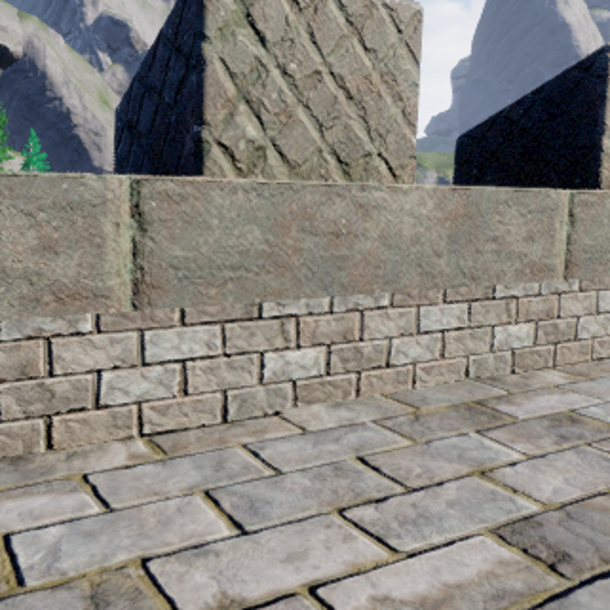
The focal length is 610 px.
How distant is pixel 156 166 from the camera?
121 inches

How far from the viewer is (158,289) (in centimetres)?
238

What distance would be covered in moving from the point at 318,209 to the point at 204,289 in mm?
662

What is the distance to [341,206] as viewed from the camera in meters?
2.86

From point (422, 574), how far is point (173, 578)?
2.14ft

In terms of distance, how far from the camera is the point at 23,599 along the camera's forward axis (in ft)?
4.67

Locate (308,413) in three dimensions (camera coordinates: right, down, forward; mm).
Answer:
(-7, 483, 2821)

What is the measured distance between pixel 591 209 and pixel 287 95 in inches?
82.6

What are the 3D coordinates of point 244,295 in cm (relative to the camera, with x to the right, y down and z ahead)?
(-28, -4, 262)

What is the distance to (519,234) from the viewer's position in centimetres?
362

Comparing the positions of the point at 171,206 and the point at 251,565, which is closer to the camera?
the point at 251,565

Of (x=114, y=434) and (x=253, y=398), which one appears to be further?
(x=253, y=398)

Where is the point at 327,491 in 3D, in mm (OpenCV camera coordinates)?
(55, 608, 2084)

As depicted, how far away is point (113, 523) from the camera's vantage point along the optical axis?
5.80ft

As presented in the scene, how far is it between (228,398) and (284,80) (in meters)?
1.52

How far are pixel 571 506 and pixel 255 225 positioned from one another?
151cm

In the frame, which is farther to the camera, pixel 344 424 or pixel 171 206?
pixel 344 424

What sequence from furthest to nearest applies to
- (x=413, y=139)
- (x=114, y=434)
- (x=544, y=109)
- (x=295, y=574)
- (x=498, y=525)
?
(x=544, y=109), (x=413, y=139), (x=114, y=434), (x=498, y=525), (x=295, y=574)

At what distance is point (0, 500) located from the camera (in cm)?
185

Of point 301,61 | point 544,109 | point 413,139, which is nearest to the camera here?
point 301,61

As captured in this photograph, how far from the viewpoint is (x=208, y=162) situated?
272cm

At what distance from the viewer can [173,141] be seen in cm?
289

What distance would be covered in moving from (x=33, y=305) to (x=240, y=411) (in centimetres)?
104
